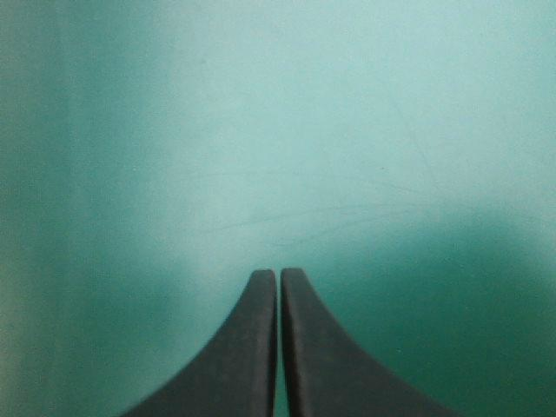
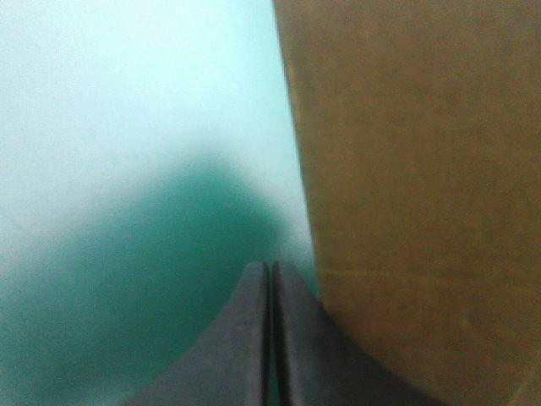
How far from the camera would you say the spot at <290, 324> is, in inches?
around 3.3 inches
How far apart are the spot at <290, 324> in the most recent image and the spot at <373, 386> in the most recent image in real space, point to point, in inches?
around 1.0 inches
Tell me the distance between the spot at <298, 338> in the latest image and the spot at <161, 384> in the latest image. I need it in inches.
around 1.0 inches
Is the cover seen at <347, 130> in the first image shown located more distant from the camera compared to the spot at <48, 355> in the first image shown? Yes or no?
yes
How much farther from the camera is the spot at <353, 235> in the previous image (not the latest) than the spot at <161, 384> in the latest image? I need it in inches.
8.1 inches
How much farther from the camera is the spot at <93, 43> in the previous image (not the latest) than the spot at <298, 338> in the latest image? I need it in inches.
6.7 inches
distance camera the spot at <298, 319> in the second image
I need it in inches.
around 3.4 inches
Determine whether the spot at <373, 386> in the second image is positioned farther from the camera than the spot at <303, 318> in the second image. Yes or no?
no
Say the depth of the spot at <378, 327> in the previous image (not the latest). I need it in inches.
around 10.3 inches
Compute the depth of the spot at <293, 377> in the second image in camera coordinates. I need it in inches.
around 2.6 inches
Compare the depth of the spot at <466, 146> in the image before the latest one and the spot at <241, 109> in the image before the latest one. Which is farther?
the spot at <466, 146> in the image before the latest one
